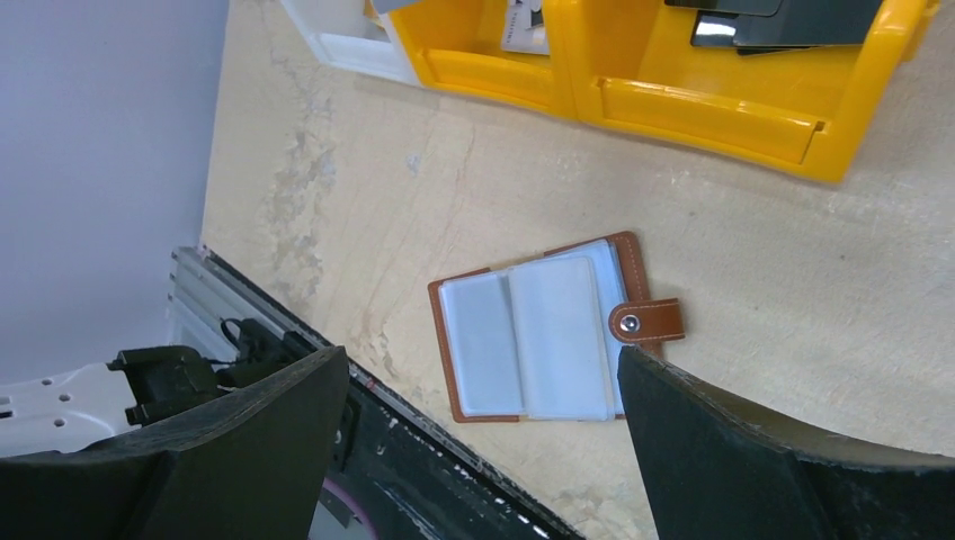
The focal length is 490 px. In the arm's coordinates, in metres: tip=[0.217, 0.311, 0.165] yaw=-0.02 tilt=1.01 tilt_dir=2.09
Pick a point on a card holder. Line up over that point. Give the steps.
Card holder: pixel (538, 320)
Where the gripper would land: (640, 329)
Gap right in the picture ~ -0.065 m
Gap up in the picture ~ 0.002 m
Picture right, in the arm's axes = (cos(yaw), sin(yaw)) = (cos(-0.02), sin(-0.02)) = (1.000, -0.020)
Picture up, in the arm's axes = (-sin(yaw), cos(yaw)) = (0.020, 1.000)
Move = gap right * picture right + gap up * picture up = -0.065 * (1.000, -0.020) + 0.002 * (0.020, 1.000) = (-0.065, 0.003) m
Goal = tip + move = (0.217, 0.311) + (-0.065, 0.003) = (0.152, 0.314) m
Length of the move = sqrt((-0.065)**2 + 0.003**2) = 0.065 m
Lined up before the move (within 0.02 m)? 0.065 >= 0.02, so no
